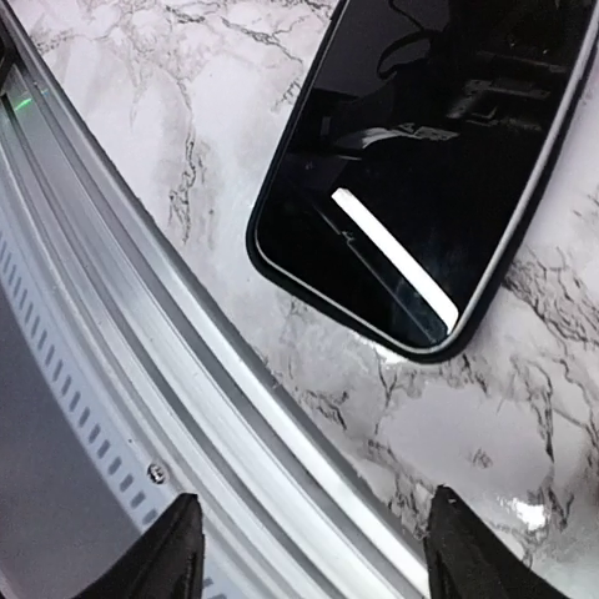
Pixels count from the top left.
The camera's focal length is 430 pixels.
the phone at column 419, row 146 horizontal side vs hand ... right
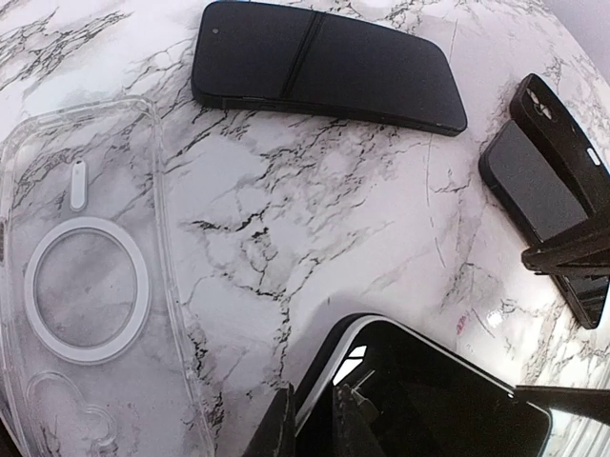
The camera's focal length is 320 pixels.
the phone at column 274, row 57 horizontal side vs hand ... left
